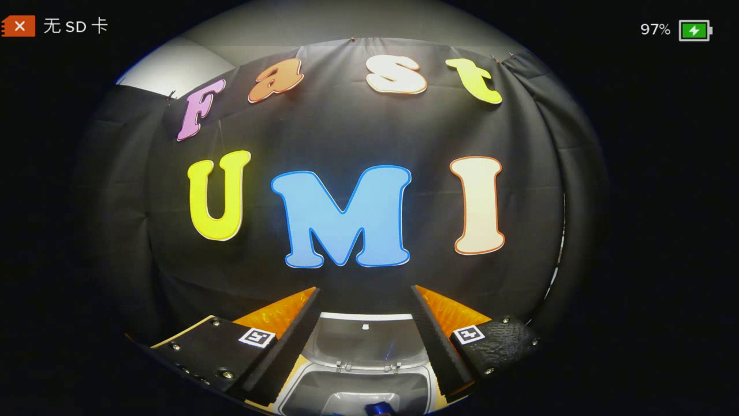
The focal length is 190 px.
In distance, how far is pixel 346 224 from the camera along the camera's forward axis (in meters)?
0.430

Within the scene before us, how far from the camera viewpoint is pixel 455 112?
1.312 feet

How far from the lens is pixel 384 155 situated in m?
0.416

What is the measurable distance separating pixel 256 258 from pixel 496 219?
68.4 cm

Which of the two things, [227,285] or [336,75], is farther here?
[227,285]

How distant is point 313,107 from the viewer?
1.338 feet

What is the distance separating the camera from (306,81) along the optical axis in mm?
400

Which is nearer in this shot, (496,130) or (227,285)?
(496,130)

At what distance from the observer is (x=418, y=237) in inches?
16.97

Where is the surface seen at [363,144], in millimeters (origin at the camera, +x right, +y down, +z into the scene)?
(-9, -184, 415)

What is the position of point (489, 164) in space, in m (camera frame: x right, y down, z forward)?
(0.334, -0.149, 0.407)

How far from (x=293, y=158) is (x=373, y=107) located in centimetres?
25.3

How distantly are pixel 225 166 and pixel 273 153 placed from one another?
173 mm

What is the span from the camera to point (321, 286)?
1.472ft

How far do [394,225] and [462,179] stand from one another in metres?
0.219

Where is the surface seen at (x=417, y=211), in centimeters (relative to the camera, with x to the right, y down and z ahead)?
(11.8, -0.4, 42.5)

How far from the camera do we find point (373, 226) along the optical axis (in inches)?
16.93

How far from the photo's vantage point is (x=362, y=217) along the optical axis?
0.428 metres

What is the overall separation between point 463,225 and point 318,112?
500 millimetres

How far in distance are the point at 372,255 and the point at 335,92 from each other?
50.5cm
